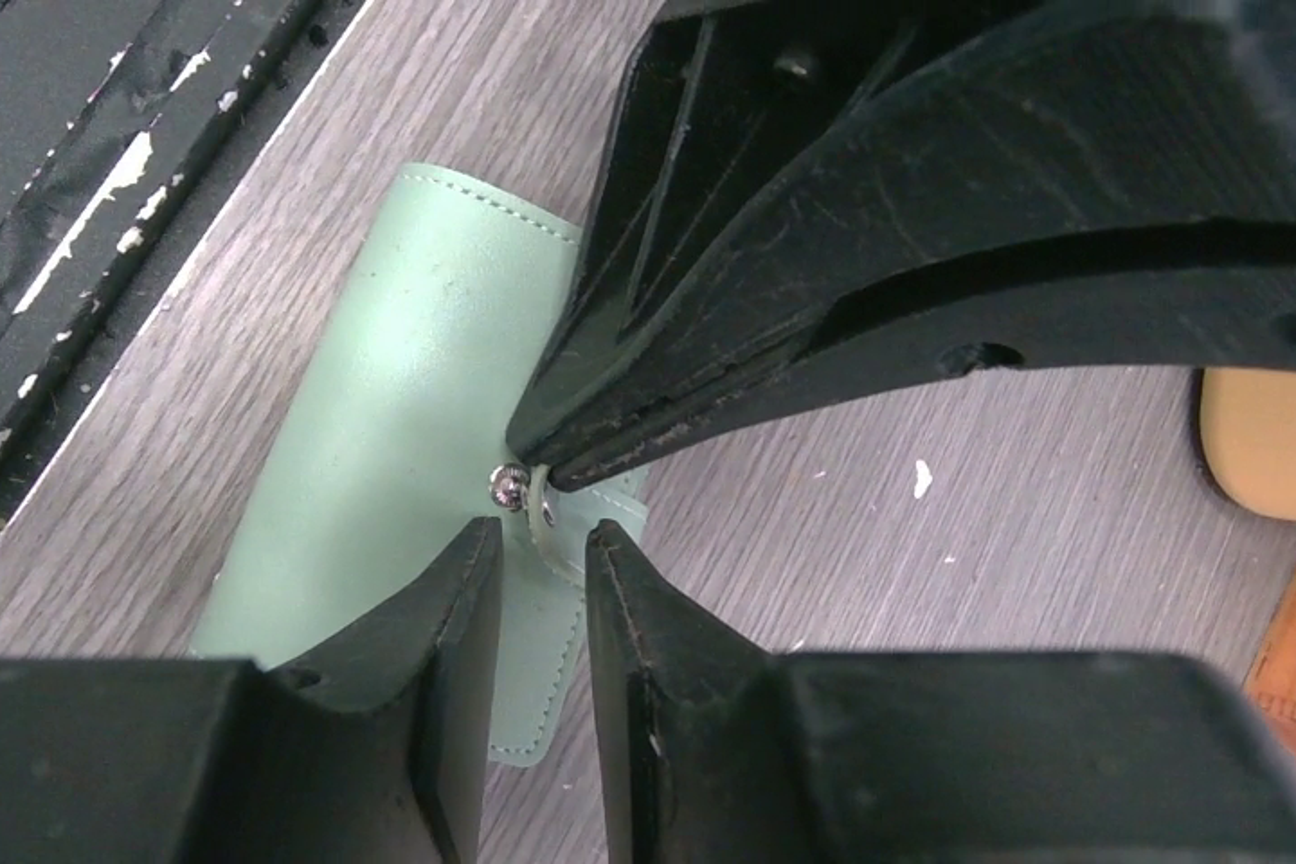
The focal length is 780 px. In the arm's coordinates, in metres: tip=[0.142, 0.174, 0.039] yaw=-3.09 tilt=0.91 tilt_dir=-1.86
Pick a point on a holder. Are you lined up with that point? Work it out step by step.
Holder: at (377, 396)
Where the gripper would land if lowered vertically: (531, 533)
Error right in the image ≈ -0.029 m
Error up in the image ≈ 0.027 m
Image right, in the arm's axes = (cos(yaw), sin(yaw)) = (cos(-3.09), sin(-3.09)) = (-0.999, -0.052)
Image up, in the arm's axes = (-sin(yaw), cos(yaw)) = (0.052, -0.999)
Move = error right · image right + error up · image up = -0.029 · (-0.999, -0.052) + 0.027 · (0.052, -0.999) = (0.030, -0.025) m
New position = tip + move = (0.142, 0.174) + (0.030, -0.025) = (0.172, 0.149) m
Length of the move = √(0.030² + (-0.025)²) = 0.039 m
Lined up (within 0.02 m)? 0.039 ≥ 0.02, so no
